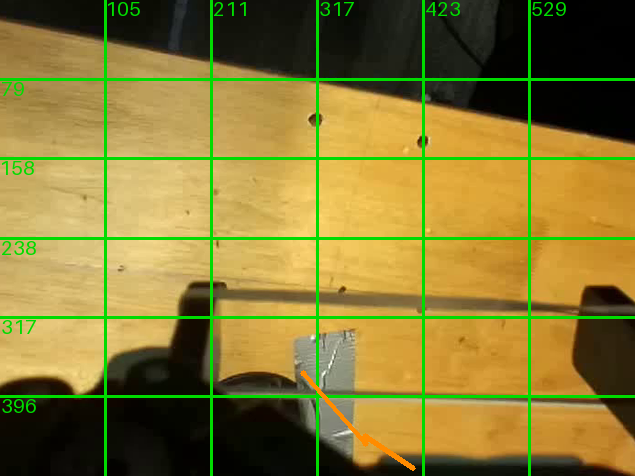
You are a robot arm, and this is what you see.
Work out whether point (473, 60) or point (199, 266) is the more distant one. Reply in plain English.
Point (473, 60).
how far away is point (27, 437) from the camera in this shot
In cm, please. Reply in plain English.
Roughly 9.5 cm.
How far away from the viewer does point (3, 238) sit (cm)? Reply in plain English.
40.9 cm from the camera.
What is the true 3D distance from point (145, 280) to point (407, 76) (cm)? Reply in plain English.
Looks like 99.1 cm.
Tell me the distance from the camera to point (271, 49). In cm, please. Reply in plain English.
Point (271, 49) sits about 123.0 cm away.
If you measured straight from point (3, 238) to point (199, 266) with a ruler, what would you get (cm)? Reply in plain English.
It comes to 12.6 cm.
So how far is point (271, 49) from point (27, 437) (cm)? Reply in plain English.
They're about 119.7 cm apart.
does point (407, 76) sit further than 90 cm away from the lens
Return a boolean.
True
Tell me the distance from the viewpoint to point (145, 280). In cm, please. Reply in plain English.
Roughly 44.7 cm from the viewpoint.
